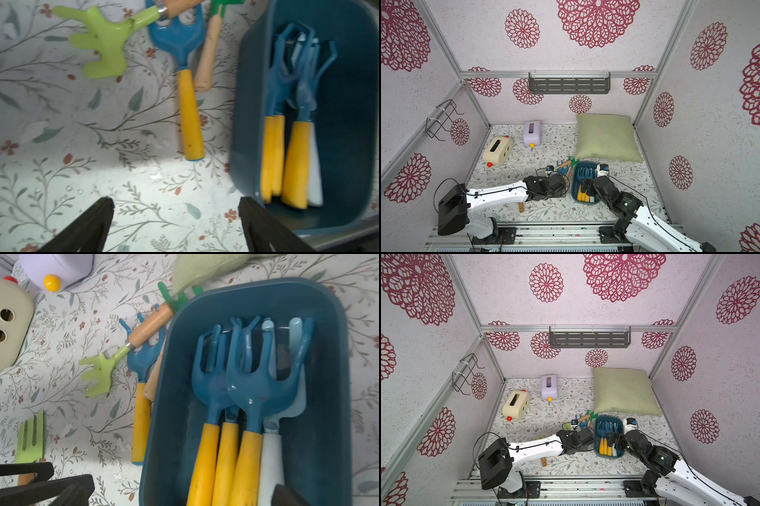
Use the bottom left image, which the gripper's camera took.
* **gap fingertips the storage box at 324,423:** 16.1 cm
